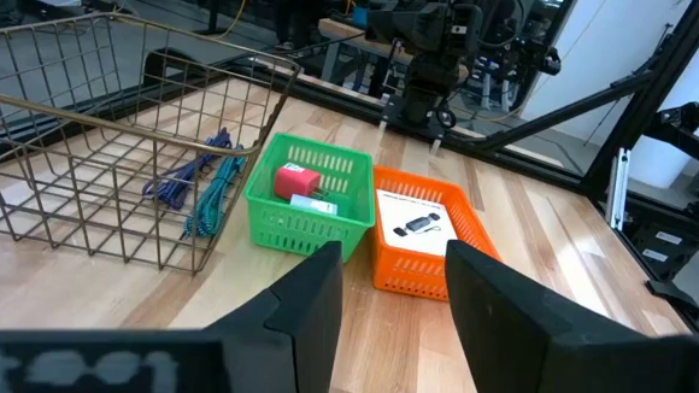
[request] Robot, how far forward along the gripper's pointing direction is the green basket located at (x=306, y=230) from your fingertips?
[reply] Around 0.215 meters forward.
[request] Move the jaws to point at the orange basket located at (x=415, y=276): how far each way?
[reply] Roughly 0.035 meters right and 0.134 meters down.
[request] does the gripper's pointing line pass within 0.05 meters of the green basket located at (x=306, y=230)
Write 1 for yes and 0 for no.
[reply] 0
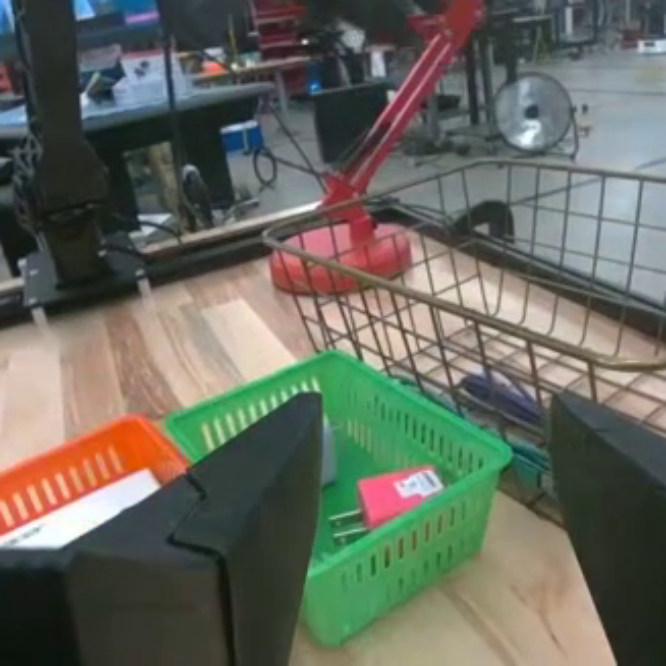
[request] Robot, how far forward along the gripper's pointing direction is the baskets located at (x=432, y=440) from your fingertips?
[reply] Around 0.199 meters forward.
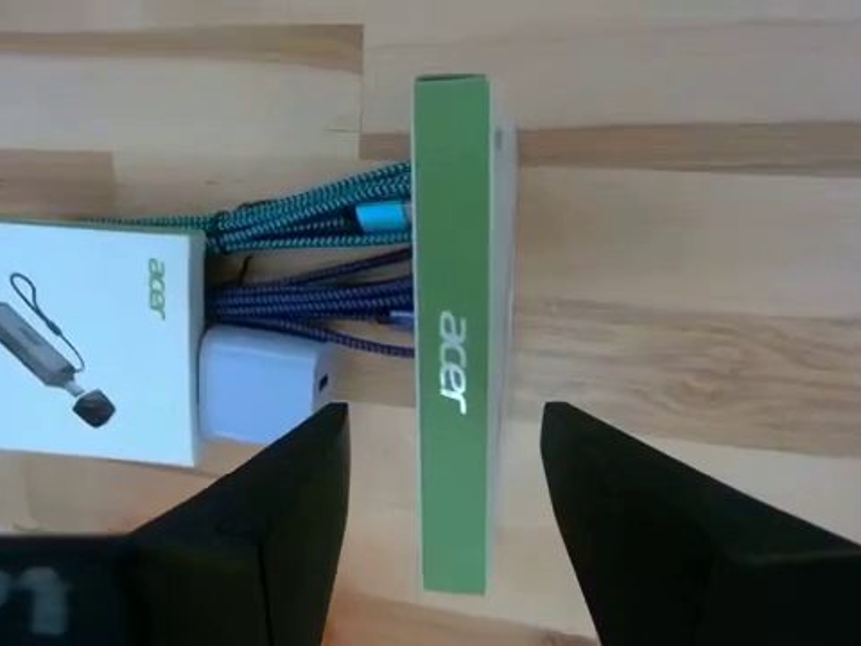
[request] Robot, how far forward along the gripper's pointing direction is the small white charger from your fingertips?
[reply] Around 0.095 meters forward.
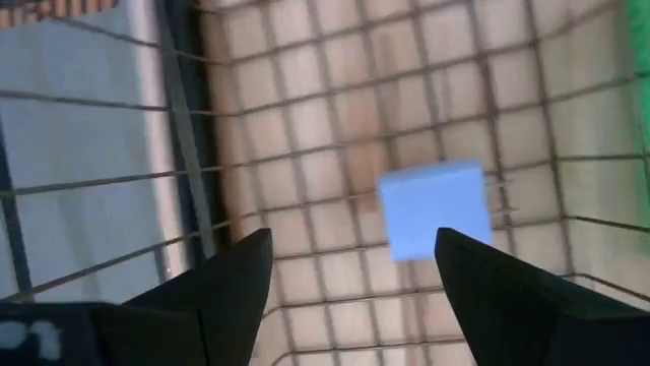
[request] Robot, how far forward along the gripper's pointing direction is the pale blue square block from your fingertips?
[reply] Around 0.041 meters forward.
